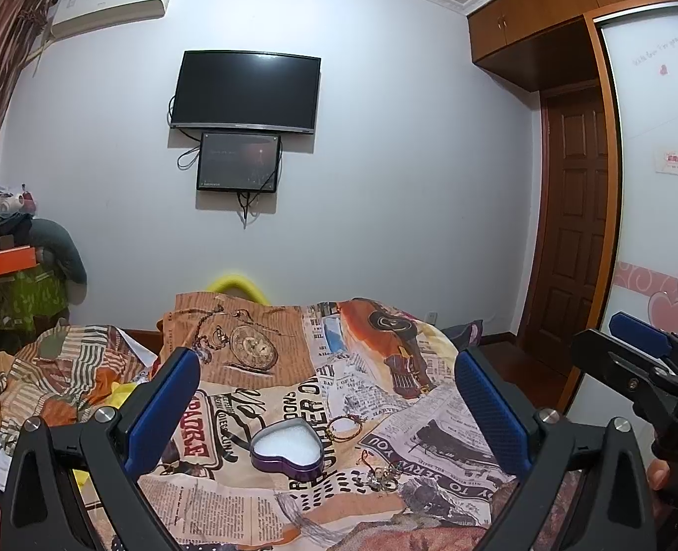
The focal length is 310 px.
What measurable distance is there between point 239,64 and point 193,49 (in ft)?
1.05

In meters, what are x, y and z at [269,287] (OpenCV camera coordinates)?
(-0.370, 0.064, 1.595)

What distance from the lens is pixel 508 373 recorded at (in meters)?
1.76

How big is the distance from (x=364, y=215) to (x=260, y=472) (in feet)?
4.77

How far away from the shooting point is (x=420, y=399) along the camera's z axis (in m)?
0.54

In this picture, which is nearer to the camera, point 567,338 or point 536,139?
point 567,338

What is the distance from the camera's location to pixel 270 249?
1.55 metres

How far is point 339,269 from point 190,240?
820mm

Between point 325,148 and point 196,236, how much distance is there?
2.665ft

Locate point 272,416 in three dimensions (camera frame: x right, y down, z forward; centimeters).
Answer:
(-10.6, 22.9, 44.8)

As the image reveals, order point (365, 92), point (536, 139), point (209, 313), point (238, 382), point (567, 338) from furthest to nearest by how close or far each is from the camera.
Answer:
point (536, 139), point (567, 338), point (365, 92), point (209, 313), point (238, 382)

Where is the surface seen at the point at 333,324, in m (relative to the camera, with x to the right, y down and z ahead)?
(-0.018, 0.155, 0.958)

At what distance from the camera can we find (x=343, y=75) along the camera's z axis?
142.1 cm

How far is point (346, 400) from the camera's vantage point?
51.9 centimetres

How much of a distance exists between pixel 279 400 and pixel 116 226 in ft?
4.65

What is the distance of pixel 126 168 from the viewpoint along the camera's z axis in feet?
4.03

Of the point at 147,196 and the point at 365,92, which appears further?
the point at 365,92

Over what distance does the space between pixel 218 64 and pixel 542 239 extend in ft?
7.83

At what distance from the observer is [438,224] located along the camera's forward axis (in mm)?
1786

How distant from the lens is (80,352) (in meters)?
0.73

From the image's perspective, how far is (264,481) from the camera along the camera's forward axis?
325 millimetres

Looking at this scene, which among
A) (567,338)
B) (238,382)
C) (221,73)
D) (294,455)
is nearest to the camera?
(294,455)

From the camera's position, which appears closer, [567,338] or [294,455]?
[294,455]
